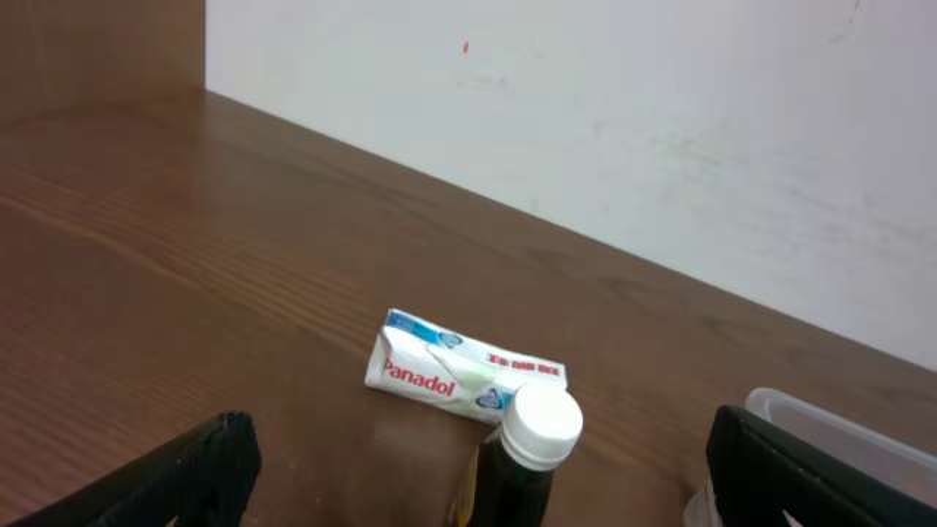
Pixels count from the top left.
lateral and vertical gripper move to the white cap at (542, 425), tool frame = right by 28 millimeters and down by 64 millimeters
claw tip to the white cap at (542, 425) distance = 96 millimeters
